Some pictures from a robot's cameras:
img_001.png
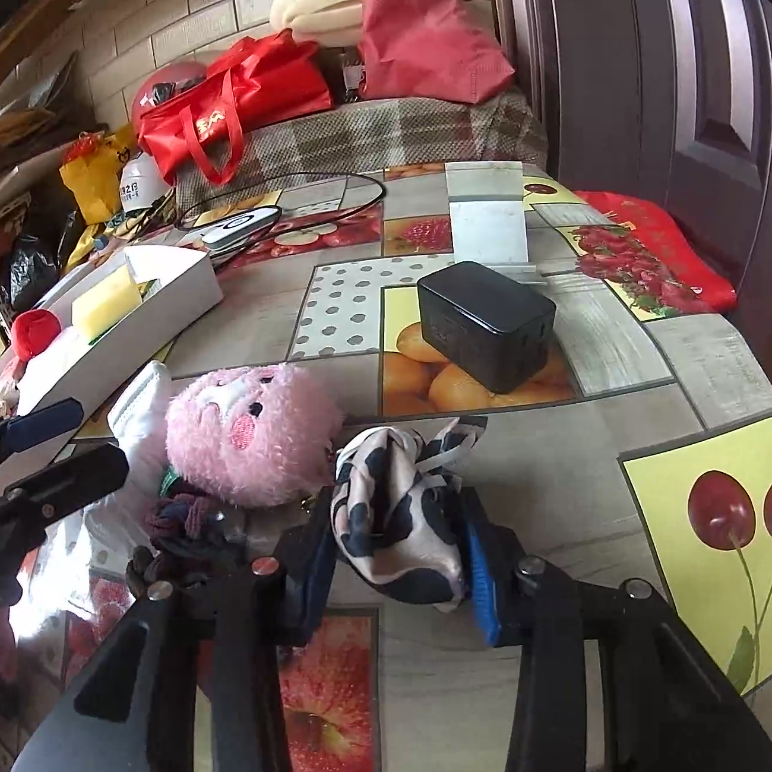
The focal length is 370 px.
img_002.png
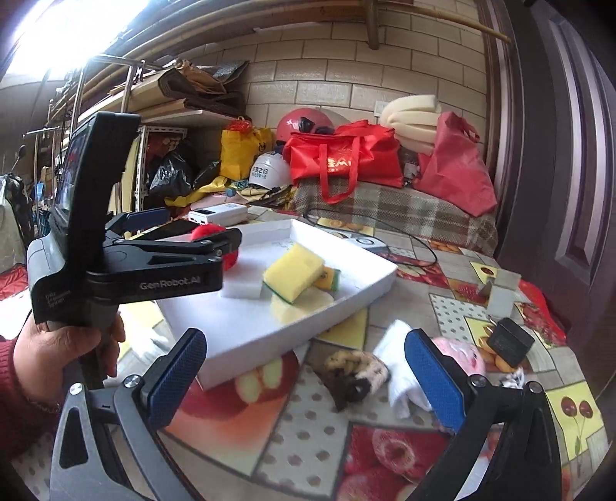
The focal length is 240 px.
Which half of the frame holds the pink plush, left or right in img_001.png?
Left.
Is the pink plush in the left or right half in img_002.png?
Right.
